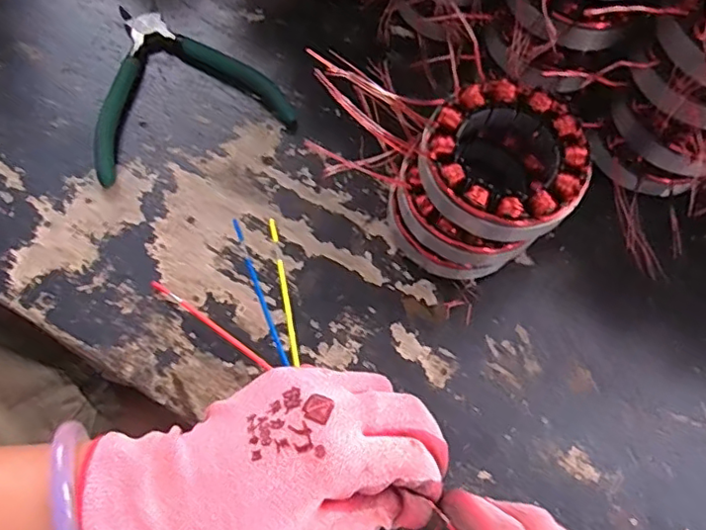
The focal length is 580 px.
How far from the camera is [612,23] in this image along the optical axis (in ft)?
1.12

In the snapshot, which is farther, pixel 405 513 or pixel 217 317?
pixel 217 317

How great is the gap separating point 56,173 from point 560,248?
33.6 centimetres

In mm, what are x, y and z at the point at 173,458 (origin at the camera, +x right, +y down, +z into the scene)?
(-80, 86, 259)

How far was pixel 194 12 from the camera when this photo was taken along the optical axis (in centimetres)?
44.4

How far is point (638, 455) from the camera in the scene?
339mm

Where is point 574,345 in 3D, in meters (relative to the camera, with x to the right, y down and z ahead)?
(0.138, 0.050, 0.360)

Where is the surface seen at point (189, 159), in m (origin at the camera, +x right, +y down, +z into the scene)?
(-0.111, -0.072, 0.394)

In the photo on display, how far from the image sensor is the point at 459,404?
0.34m

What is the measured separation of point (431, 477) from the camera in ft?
0.87

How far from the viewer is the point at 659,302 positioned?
0.38 m

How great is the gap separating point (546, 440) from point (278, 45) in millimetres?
330

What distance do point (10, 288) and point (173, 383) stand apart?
11.7 centimetres

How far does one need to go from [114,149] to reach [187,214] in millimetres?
68

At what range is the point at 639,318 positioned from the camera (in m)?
0.37

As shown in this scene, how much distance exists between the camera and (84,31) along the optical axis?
0.42m

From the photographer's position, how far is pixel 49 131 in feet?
1.30

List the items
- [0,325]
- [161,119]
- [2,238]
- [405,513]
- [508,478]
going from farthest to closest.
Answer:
[0,325], [161,119], [2,238], [508,478], [405,513]

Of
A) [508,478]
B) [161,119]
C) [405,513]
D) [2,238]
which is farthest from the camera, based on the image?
[161,119]

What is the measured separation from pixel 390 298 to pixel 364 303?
0.02m

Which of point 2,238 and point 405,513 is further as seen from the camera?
point 2,238

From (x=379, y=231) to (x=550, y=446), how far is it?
0.547ft
